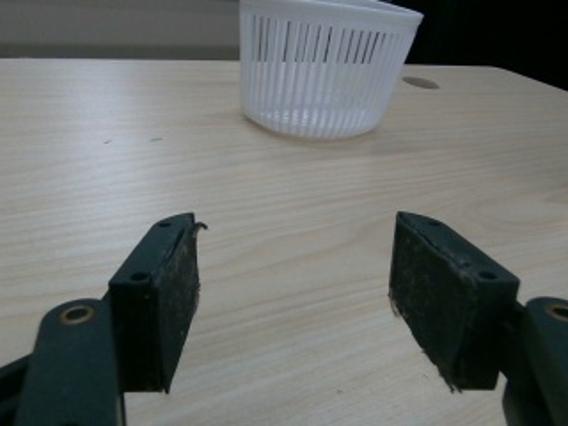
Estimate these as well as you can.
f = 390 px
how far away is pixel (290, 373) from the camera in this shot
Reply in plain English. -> It's roughly 14.2 cm from the lens.
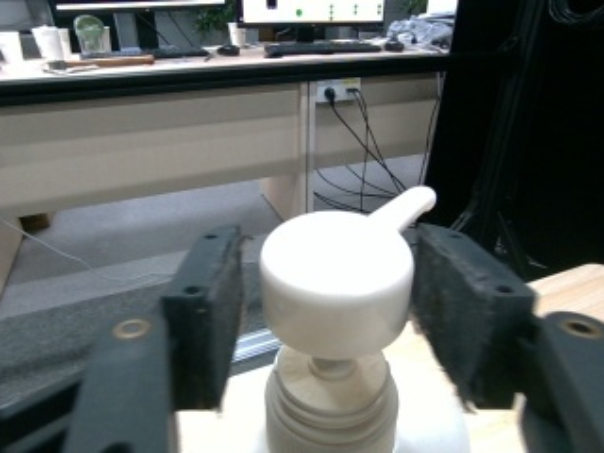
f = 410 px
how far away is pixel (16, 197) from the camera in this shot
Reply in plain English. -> It's roughly 124.1 cm from the lens.
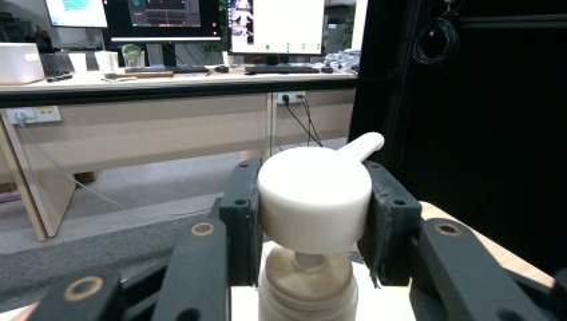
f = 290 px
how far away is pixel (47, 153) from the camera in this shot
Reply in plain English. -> It's roughly 127.9 cm from the lens.
